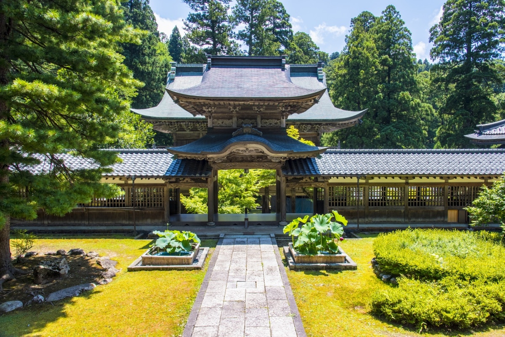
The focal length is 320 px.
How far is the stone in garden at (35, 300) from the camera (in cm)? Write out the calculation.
Opposite edges: (26, 303), (44, 300)
Real size ≈ 41.4 cm
Size in the image = sqrt((44 - 26)^2 + (303 - 300)^2) = 18 px
Depth = focal length * real size / size in the image = 320 * 41.4 / 18 = 736.0 cm
